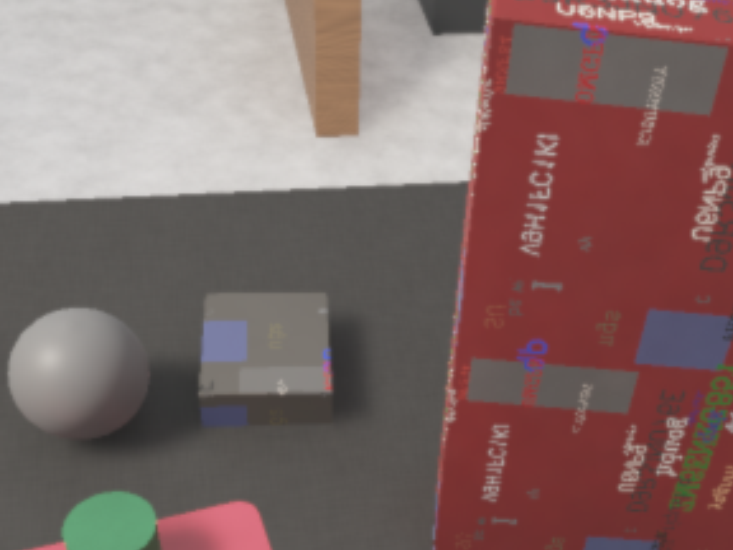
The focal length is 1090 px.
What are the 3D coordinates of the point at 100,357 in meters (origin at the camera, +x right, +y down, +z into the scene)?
(-0.127, 0.041, 0.547)

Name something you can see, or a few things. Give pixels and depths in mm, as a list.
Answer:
- cylinder (113, 548): 489 mm
- box (729, 255): 394 mm

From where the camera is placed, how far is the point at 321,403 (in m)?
0.585

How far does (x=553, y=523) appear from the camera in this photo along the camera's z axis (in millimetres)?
500

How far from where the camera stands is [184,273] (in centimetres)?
69.2

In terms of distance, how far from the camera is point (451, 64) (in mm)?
2505

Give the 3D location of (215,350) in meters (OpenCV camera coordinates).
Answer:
(-0.081, 0.041, 0.602)

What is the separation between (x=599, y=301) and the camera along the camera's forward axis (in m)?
0.414

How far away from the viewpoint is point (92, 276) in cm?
68.7

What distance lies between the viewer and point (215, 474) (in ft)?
1.858

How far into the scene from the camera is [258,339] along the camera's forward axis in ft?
1.999
